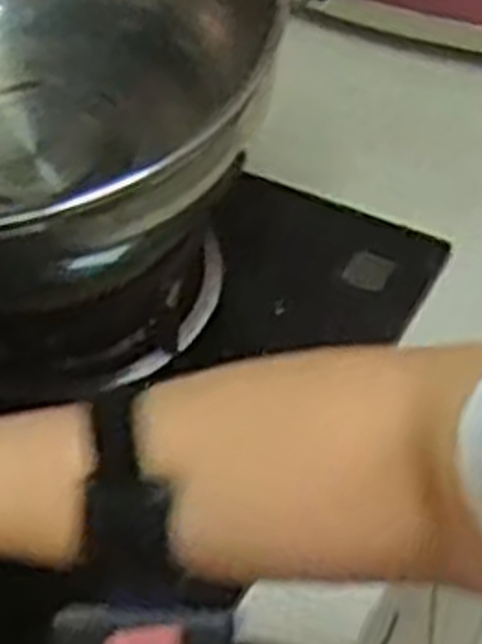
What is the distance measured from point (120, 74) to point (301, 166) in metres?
0.181

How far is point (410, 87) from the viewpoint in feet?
3.406

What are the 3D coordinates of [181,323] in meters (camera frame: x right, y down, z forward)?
(-0.039, 0.001, 0.818)

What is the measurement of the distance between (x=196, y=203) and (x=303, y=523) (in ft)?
0.983

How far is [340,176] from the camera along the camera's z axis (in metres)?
0.921

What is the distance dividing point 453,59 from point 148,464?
2.234 ft

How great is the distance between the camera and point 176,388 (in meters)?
0.462

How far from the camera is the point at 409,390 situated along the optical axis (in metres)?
0.430

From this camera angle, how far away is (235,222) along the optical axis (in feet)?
3.048

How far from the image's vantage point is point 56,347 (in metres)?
0.833

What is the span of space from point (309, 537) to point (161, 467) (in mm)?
59

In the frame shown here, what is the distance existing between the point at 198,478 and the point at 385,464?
6.7cm

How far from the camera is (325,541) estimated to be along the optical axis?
43.5cm

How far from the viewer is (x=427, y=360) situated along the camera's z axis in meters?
0.436

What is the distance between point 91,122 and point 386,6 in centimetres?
34.3

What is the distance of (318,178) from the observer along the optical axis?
0.926m

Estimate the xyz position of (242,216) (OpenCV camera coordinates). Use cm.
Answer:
(0.1, -8.2, 93.0)

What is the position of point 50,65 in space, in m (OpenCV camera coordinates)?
(-0.133, -0.179, 0.834)
